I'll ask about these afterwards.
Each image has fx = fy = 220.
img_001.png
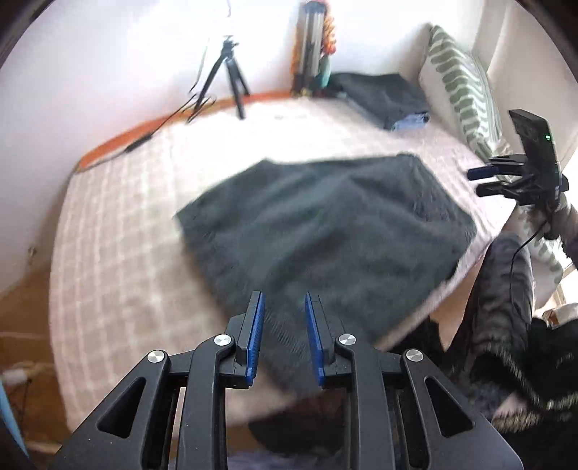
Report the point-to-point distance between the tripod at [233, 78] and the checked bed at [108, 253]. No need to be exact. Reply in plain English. The Euclidean distance from the tripod at [233, 78] to the checked bed at [108, 253] measures 0.42m.
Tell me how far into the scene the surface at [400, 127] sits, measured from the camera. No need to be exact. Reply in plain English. From the lens, the surface at [400, 127] is about 0.48m away.
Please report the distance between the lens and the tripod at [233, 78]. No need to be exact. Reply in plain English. The distance between the lens and the tripod at [233, 78] is 0.38m.
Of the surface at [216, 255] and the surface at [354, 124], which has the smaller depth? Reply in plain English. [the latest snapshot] When the surface at [216, 255] and the surface at [354, 124] are compared by distance to the camera, the closer is the surface at [216, 255].
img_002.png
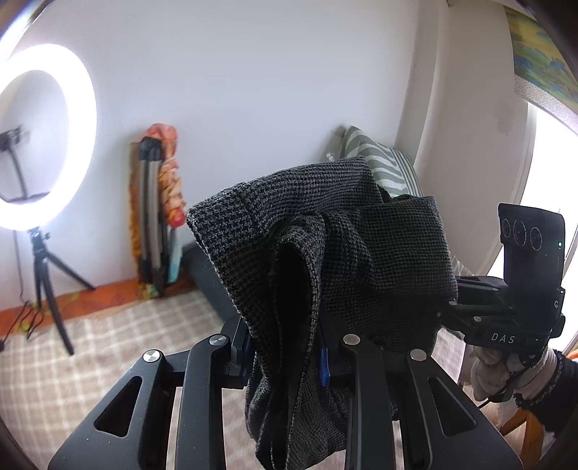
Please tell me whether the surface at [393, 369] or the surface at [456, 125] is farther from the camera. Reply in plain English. Of the surface at [393, 369] and the surface at [456, 125], the more distant from the viewpoint is the surface at [456, 125].
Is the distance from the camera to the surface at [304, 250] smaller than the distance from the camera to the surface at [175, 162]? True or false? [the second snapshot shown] True.
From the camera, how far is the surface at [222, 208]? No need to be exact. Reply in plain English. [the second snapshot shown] The estimated depth of the surface at [222, 208] from the camera is 0.07m.
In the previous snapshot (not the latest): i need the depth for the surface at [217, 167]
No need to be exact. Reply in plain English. The z-distance from the camera to the surface at [217, 167] is 0.34m.
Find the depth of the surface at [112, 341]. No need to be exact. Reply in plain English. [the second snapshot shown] The surface at [112, 341] appears at a camera distance of 0.26m.
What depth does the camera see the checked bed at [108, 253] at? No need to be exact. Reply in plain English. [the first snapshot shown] The camera's distance to the checked bed at [108, 253] comes out to 0.25m.
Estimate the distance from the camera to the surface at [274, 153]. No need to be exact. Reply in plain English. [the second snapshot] The estimated depth of the surface at [274, 153] from the camera is 0.53m.
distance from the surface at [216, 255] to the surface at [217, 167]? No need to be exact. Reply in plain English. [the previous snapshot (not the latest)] The straight-line distance between the surface at [216, 255] and the surface at [217, 167] is 0.17m.
